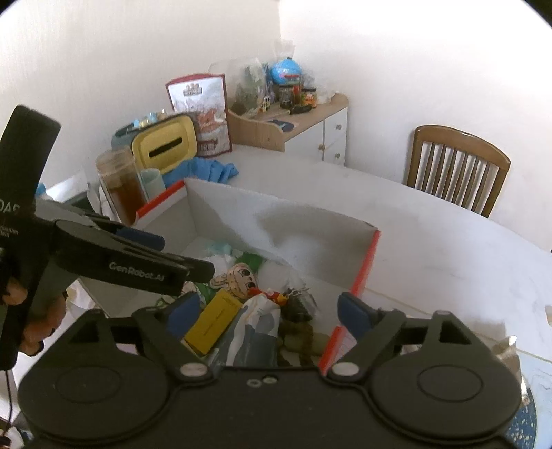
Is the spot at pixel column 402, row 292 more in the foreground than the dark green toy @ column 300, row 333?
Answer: no
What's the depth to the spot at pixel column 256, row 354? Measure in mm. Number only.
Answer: 217
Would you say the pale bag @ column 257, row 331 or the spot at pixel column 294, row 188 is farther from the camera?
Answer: spot at pixel column 294, row 188
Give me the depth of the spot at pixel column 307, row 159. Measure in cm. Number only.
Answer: 62.0
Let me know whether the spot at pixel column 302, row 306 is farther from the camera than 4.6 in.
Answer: yes
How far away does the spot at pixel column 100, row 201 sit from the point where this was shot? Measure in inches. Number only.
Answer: 20.7
